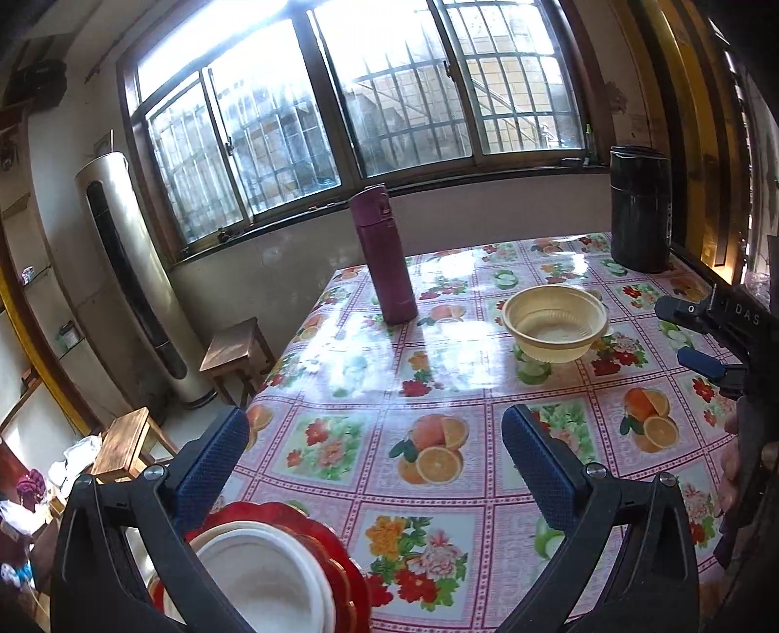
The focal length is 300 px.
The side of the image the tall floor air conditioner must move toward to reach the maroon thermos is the right.
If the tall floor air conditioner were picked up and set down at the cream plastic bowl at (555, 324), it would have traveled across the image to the right.
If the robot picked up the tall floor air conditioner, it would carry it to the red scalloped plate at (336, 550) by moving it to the right in the frame.
